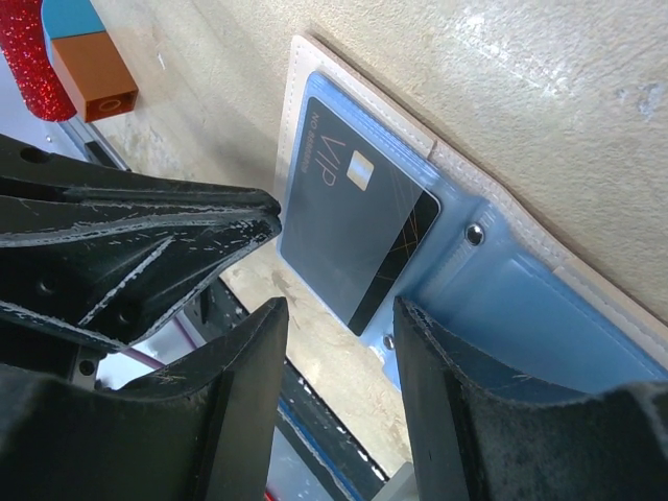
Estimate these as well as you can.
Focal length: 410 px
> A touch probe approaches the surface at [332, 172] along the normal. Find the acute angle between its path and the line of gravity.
Approx. 1°.
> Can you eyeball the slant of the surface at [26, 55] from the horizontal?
Approx. 56°.
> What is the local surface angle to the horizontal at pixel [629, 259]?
Approx. 0°.
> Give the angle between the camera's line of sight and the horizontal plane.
Approx. 32°.
